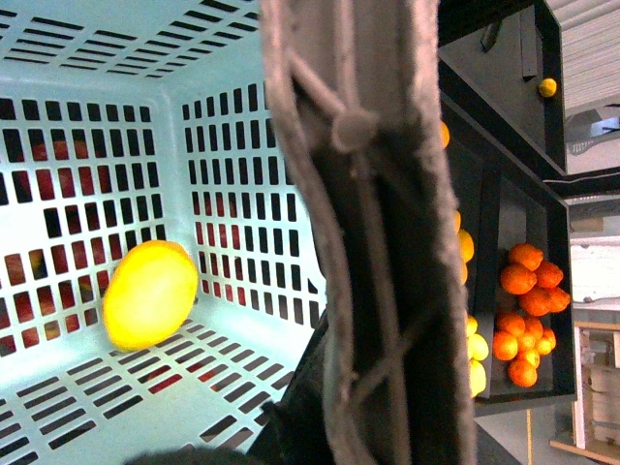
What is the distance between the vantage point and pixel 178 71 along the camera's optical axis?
280 mm

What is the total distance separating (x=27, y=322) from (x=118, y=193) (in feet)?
0.362

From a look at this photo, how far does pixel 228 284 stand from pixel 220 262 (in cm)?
2.0

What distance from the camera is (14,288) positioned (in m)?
0.260

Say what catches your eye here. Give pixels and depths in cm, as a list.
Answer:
- lemon (150, 294): 28.5 cm
- basket (57, 77): 26.1 cm

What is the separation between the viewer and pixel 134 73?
0.279 metres

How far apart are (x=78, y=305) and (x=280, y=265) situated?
154mm

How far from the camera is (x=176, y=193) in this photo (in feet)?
1.094

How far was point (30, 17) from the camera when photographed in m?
0.184

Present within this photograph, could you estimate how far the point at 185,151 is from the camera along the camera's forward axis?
0.323 m

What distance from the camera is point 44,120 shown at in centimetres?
26.1

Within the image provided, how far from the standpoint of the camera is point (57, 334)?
0.933ft

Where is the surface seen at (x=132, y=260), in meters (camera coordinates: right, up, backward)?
(-0.132, -0.017, -0.287)

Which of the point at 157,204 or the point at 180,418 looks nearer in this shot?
the point at 180,418

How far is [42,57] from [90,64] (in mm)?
28

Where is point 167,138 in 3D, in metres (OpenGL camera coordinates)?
(-0.119, 0.084, -0.322)
